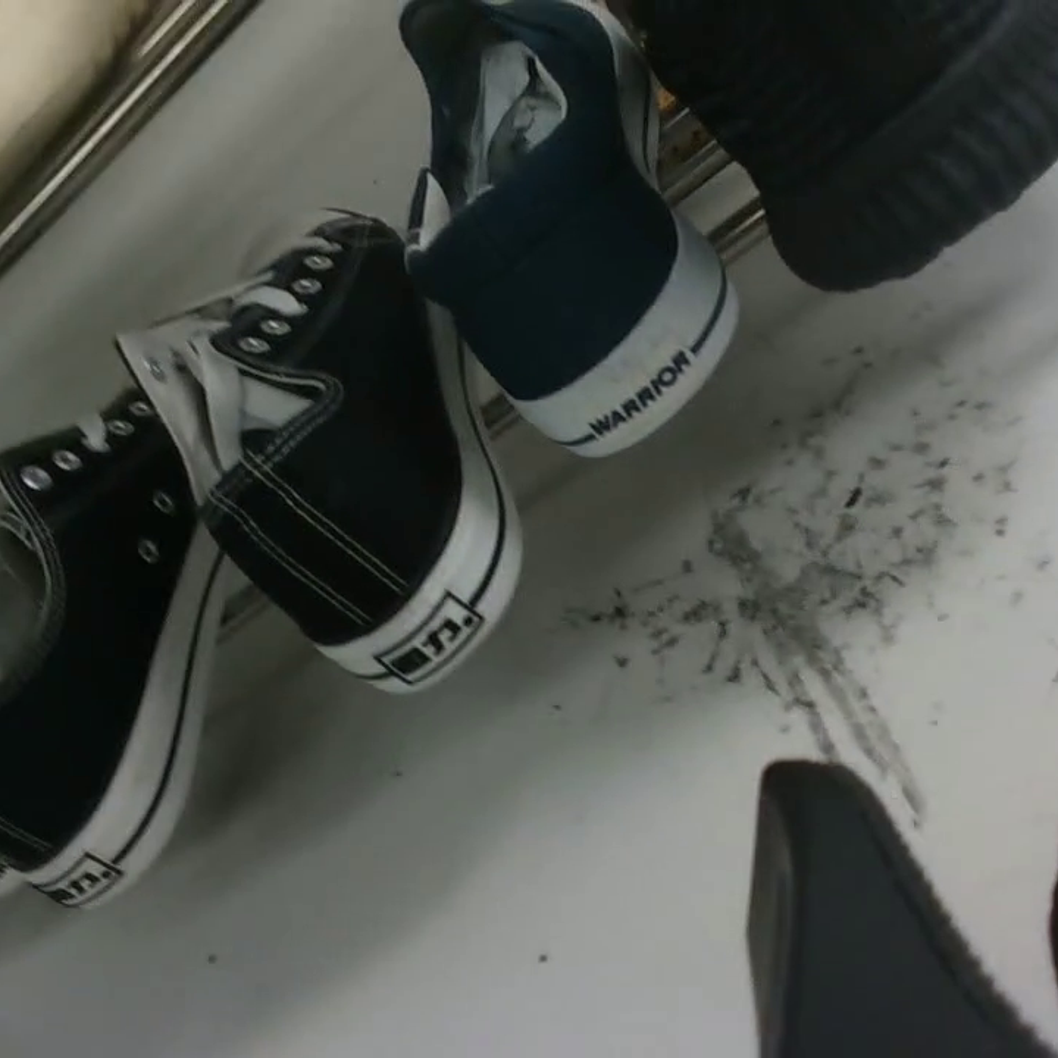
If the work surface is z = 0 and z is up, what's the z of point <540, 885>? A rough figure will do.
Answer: ~0 cm
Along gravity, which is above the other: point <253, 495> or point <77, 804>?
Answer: Point <253, 495>
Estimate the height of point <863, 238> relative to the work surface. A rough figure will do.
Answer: ~9 cm
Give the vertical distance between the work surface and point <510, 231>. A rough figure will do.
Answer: ~14 cm
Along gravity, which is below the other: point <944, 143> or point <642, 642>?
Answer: Point <642, 642>
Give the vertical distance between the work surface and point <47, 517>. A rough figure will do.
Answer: ~15 cm
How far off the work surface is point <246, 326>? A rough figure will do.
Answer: ~14 cm
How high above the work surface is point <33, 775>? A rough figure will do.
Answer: ~11 cm
